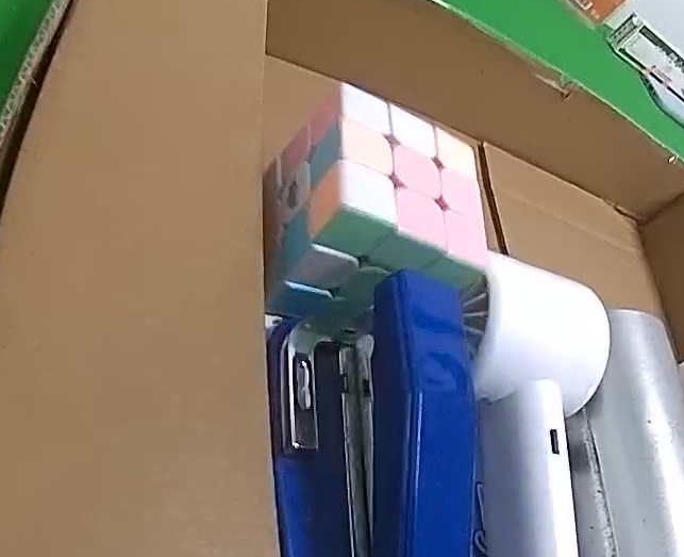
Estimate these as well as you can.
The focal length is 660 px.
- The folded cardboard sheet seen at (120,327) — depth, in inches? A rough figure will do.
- 6 in
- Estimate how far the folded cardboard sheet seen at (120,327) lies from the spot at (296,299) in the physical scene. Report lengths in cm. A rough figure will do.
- 6 cm
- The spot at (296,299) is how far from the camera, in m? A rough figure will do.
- 0.20 m
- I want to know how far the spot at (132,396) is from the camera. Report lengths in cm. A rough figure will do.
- 15 cm
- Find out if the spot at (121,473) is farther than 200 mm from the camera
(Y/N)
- N
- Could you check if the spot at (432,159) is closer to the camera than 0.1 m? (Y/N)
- N
